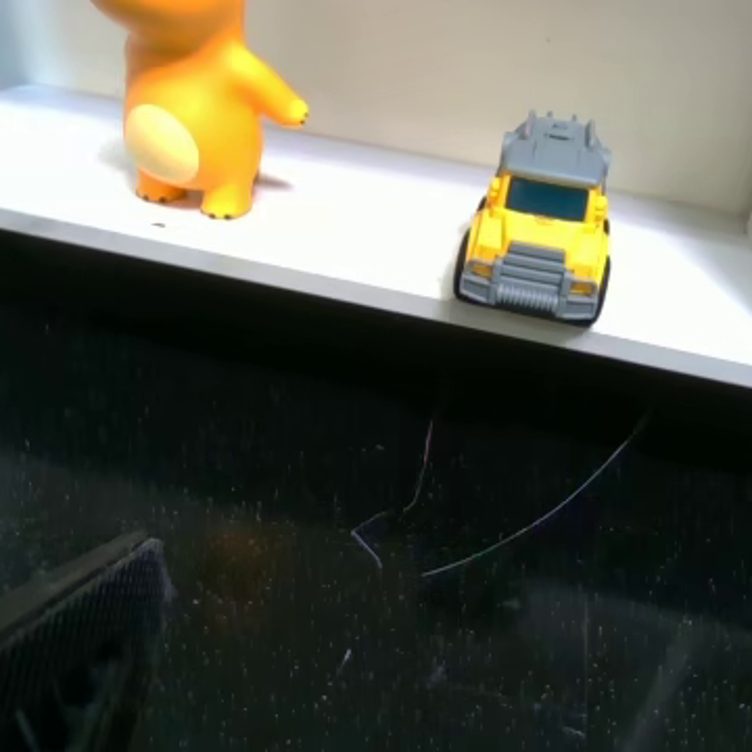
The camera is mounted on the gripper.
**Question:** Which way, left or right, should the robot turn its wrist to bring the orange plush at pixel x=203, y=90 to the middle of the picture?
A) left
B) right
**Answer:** A

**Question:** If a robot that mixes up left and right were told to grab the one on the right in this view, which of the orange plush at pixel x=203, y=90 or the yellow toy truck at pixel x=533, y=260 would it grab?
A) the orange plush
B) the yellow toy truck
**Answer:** A

